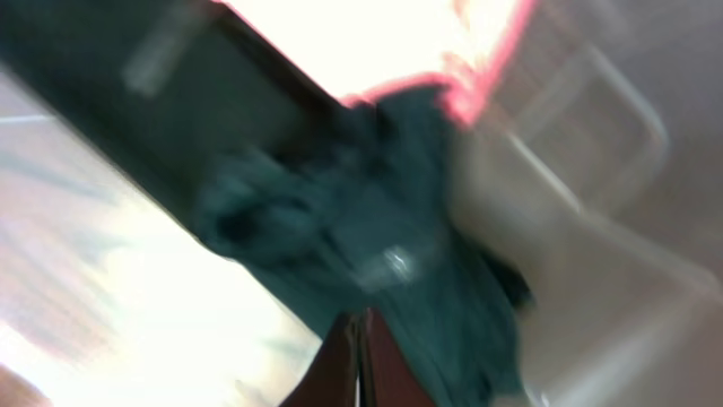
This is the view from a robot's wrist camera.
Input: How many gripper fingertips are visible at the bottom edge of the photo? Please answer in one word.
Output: Two
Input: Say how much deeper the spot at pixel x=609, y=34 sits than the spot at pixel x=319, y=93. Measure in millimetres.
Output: Approximately 36 mm.
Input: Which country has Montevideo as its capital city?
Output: Uruguay
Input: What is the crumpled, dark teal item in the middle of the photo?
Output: A piece of fabric
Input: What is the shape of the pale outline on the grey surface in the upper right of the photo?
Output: The outline resembles a rectangle with rounded corners.
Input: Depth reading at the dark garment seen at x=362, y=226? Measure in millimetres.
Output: Approximately 192 mm.
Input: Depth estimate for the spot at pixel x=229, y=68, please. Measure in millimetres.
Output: Approximately 175 mm.
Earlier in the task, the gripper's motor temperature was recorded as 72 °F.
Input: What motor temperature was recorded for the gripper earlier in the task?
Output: The recorded motor temperature was 72 °F.
